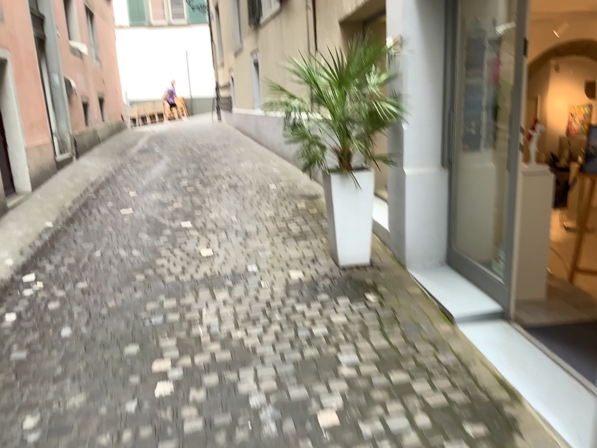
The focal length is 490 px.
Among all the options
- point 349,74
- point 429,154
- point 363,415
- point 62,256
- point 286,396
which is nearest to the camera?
point 363,415

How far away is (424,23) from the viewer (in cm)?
327

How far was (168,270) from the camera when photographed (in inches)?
147

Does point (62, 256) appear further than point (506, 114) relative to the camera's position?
Yes

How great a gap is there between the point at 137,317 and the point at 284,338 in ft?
3.17

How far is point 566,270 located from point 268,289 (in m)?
2.07

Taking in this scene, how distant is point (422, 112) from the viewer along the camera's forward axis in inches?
133

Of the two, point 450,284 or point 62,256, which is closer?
point 450,284

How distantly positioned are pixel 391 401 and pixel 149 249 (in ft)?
8.79

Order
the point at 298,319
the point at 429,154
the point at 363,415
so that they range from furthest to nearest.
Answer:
the point at 429,154, the point at 298,319, the point at 363,415

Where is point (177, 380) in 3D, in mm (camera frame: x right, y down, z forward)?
(-561, 753, 2389)

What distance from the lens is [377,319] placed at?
2.87m

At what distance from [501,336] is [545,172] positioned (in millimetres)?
1037

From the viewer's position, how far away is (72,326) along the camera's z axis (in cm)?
297

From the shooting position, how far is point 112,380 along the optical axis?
2.42m

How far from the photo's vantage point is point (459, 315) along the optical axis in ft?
9.22

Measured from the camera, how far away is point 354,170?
3447 millimetres

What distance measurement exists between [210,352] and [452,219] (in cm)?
201

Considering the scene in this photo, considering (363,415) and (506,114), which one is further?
(506,114)

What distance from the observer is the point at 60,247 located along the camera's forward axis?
4.35 m

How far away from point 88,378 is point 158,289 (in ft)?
3.34

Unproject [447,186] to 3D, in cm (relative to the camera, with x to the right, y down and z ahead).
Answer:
(108, -26, 347)

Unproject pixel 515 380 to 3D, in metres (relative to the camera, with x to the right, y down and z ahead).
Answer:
(0.99, 0.69, 2.20)
